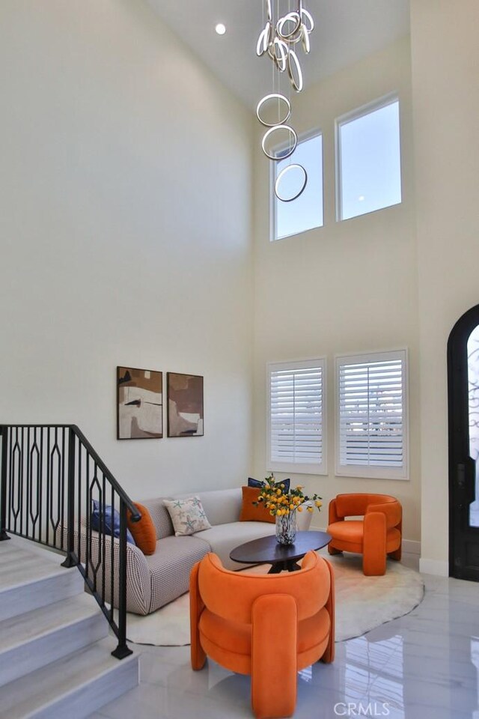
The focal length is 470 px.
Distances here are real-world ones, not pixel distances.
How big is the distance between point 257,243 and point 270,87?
2.29 metres

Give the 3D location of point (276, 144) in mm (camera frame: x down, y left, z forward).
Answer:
(-3385, -585, 7480)

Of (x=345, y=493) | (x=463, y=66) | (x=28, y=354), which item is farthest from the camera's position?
(x=345, y=493)

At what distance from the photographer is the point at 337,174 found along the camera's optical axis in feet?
22.3

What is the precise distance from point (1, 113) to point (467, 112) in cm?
467

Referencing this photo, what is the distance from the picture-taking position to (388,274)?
6145 millimetres

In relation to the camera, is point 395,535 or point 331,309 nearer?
point 395,535

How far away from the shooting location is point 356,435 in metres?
6.20

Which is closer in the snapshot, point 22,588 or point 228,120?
point 22,588

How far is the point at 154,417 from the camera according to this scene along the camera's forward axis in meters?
5.50

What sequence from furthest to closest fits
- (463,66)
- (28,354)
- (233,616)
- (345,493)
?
(345,493) > (463,66) > (28,354) > (233,616)

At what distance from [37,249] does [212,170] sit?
10.8 ft

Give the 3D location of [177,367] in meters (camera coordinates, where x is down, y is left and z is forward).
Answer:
(0.10, 0.77, 5.93)

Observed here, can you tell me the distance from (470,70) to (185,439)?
526cm

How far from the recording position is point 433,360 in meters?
5.15

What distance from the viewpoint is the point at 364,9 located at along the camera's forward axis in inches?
230

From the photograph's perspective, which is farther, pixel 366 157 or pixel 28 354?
pixel 366 157

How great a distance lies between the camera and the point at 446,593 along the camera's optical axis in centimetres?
443

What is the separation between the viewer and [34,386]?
4.23m

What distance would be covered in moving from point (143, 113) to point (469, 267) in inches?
163

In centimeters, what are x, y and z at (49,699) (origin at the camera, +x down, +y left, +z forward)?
(171, 95, 238)

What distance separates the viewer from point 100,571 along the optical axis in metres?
3.82

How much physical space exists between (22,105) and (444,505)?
5.66 metres
